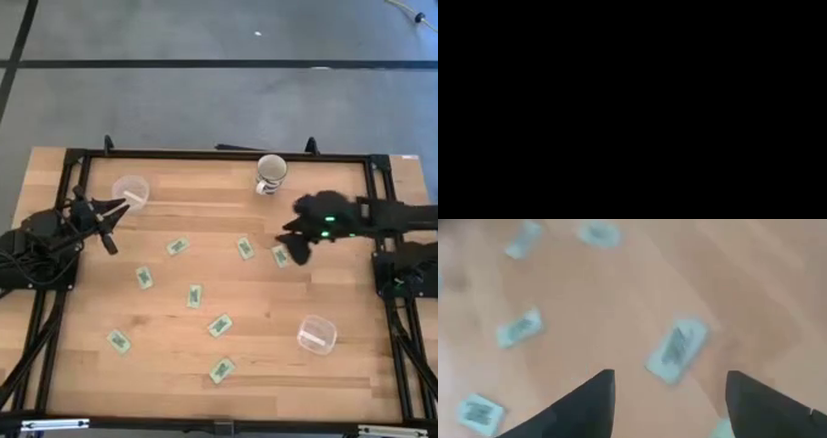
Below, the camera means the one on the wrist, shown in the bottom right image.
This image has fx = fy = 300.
Operator: Find the left/right offset of the packet at pixel [676, 350] relative to the tips of the gripper. A rough figure will do. Reply in plain English.
Robot: From here, 17 mm right.
Operator: What forward advance puts the fingertips level with the packet at pixel [676, 350]? A rough figure will do. Reply in plain English.
Robot: Still 137 mm.
